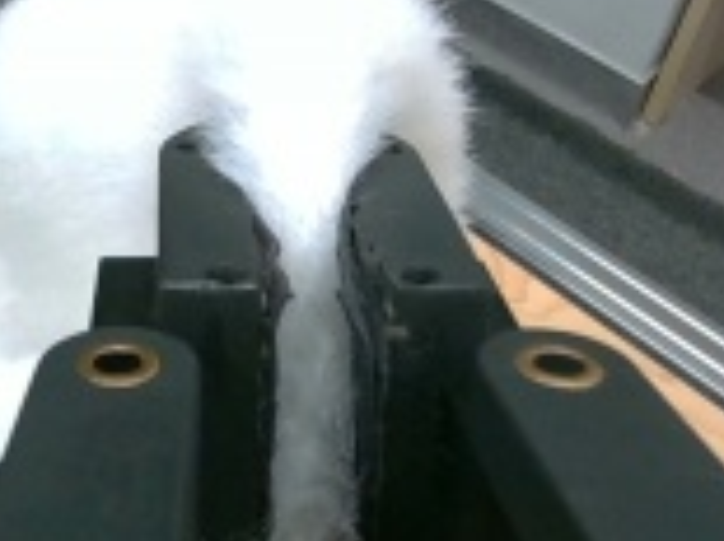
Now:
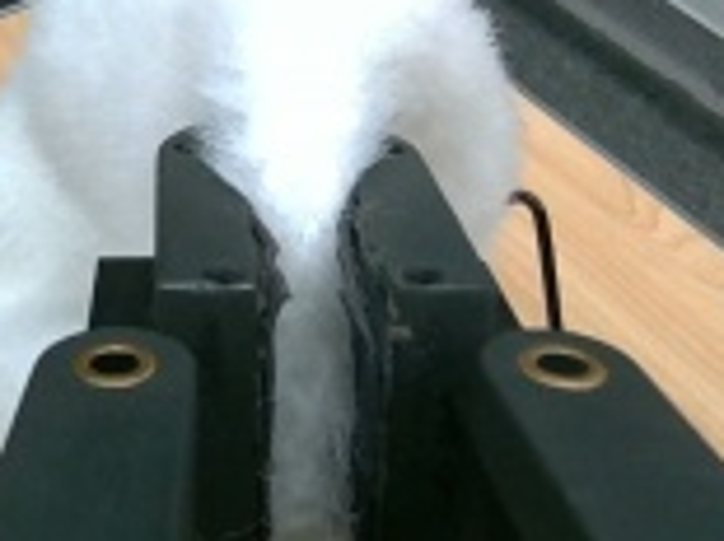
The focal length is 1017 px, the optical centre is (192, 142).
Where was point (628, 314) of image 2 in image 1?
hidden
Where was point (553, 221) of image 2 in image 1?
hidden
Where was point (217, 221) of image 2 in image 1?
on the gripper
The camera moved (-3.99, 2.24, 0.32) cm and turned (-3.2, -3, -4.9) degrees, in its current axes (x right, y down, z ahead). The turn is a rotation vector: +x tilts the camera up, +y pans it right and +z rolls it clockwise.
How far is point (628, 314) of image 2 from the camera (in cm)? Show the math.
In image 1: hidden, so can't triangulate
Depth by eye ≈ 44.4 cm
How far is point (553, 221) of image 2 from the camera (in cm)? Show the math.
In image 1: hidden, so can't triangulate
Depth by eye ≈ 47.8 cm
